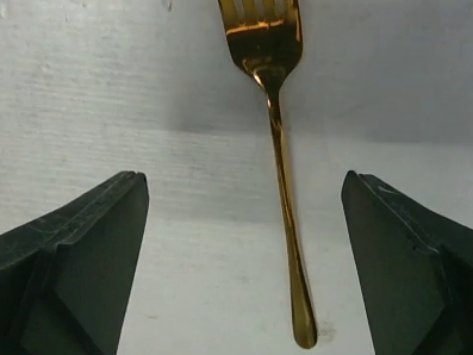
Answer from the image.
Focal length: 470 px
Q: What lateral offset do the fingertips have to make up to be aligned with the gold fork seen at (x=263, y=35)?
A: right 0.8 centimeters
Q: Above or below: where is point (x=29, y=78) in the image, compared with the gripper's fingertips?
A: above
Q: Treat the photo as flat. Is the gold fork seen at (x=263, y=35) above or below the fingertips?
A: above
